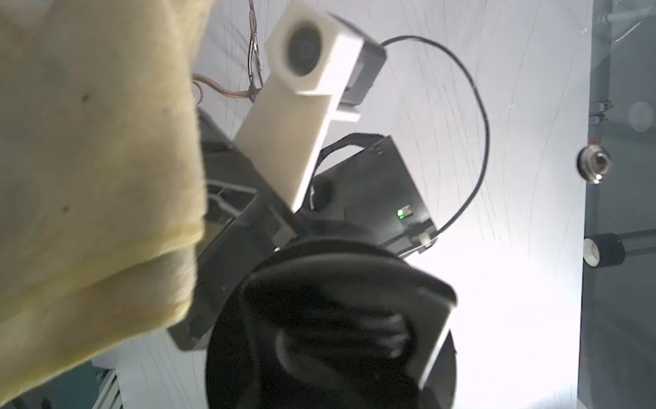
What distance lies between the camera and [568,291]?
0.852 m

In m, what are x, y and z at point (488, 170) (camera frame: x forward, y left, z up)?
(0.769, -0.300, 0.062)

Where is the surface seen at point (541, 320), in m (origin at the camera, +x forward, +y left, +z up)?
(0.857, -0.433, -0.217)

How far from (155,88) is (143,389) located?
816 millimetres

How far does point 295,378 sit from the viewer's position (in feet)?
0.293

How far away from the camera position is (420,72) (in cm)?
70.9

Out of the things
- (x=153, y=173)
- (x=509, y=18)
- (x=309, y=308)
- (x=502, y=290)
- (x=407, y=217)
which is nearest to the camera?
(x=309, y=308)

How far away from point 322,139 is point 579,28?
2.514 feet

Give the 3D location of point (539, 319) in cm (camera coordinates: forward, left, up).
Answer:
(85.6, -42.9, -21.4)

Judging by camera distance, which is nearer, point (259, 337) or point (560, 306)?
point (259, 337)

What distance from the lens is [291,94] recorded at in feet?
0.621

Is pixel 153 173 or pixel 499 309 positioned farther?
pixel 499 309

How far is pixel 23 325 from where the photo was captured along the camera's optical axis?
0.127 metres

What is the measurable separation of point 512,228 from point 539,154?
0.470 ft

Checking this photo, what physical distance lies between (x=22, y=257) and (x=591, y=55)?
35.29 inches

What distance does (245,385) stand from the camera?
9.8cm

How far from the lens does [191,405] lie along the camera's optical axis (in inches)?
32.30

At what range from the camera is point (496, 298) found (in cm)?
83.1

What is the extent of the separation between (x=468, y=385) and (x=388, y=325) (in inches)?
35.02

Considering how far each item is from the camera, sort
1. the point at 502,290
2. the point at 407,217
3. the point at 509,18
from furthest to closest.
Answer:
the point at 502,290 > the point at 509,18 > the point at 407,217

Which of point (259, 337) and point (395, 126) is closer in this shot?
point (259, 337)

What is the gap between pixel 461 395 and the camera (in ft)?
2.871
